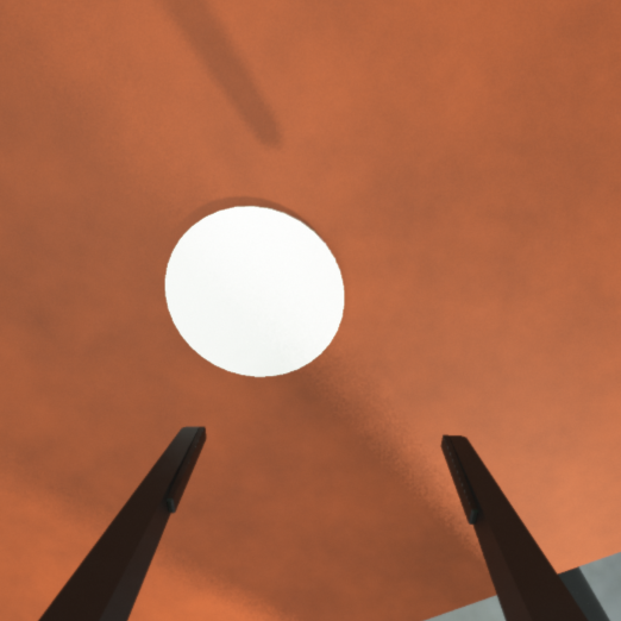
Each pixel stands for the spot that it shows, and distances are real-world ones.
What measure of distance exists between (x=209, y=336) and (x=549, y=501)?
225mm

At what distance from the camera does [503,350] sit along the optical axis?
20.6 cm

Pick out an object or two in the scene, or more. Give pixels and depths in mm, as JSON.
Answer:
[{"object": "coaster", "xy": [255, 290], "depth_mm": 199}]

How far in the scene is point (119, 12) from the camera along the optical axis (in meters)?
0.163

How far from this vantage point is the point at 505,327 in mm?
202

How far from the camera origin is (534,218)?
181mm

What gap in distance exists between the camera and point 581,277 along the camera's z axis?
0.190m

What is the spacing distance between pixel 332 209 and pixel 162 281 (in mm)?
92

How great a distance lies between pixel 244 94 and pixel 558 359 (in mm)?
199

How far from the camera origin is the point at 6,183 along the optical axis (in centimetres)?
19.1

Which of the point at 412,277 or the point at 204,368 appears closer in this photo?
the point at 412,277

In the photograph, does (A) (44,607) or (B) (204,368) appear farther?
(A) (44,607)

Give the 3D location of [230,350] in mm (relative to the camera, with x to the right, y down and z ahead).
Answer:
(-42, 21, 212)

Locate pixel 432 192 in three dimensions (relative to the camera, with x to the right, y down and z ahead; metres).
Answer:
(0.055, -0.053, 0.180)

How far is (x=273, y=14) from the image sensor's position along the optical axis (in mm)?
160

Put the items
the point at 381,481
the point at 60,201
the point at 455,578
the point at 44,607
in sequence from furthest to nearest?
the point at 44,607 → the point at 455,578 → the point at 381,481 → the point at 60,201

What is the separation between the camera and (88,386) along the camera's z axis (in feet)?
0.755

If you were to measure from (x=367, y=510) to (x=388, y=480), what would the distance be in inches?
1.12
